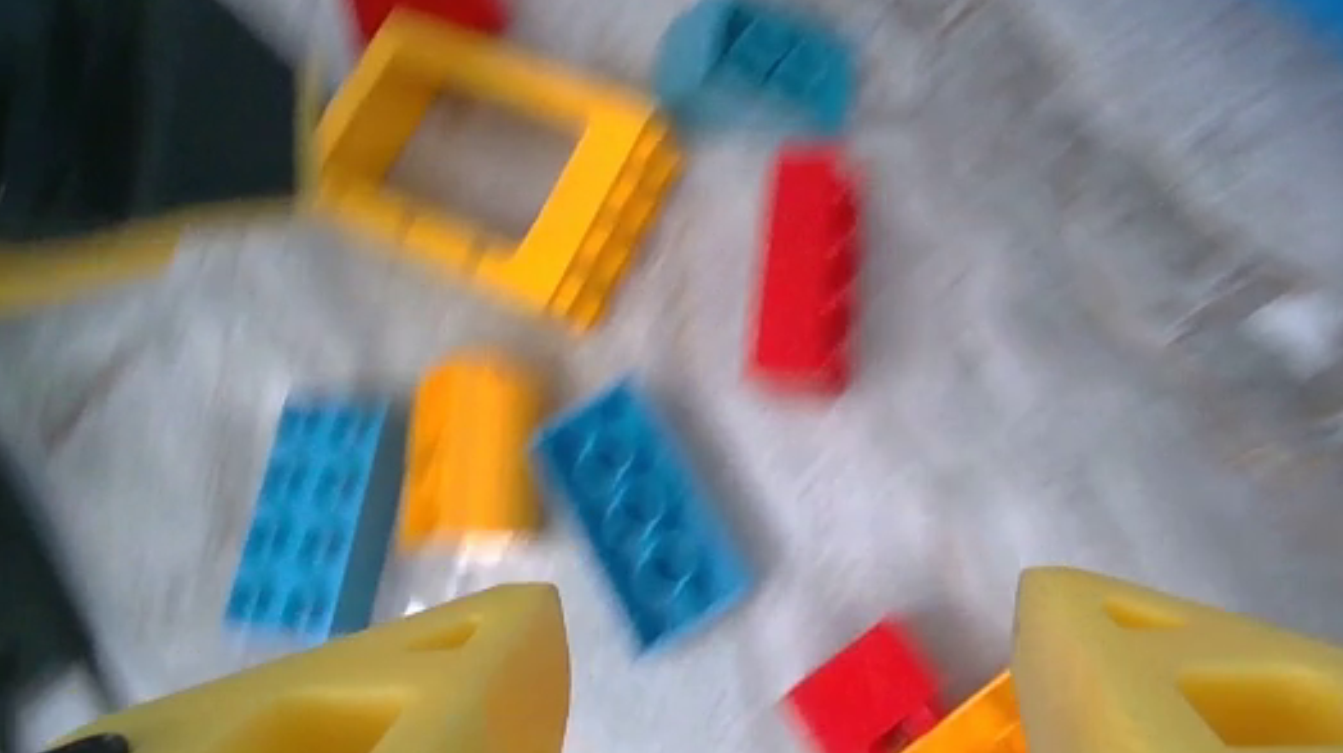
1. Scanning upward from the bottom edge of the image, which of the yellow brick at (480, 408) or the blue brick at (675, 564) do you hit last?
The yellow brick
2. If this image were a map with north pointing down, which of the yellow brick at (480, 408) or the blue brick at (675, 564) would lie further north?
The blue brick
